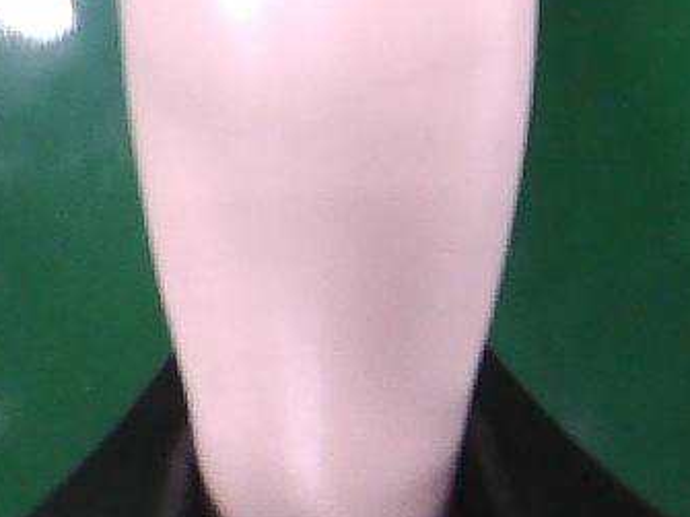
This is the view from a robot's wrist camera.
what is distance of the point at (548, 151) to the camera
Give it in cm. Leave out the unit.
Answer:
23.2
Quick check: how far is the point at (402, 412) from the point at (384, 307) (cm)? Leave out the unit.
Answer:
1.0
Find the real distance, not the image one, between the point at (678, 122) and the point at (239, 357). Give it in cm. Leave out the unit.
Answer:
16.9
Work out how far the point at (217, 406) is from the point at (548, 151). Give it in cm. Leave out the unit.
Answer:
15.5
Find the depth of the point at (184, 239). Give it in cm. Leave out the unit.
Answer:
9.5
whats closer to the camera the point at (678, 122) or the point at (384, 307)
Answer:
point at (384, 307)
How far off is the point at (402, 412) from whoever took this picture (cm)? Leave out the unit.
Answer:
9.2
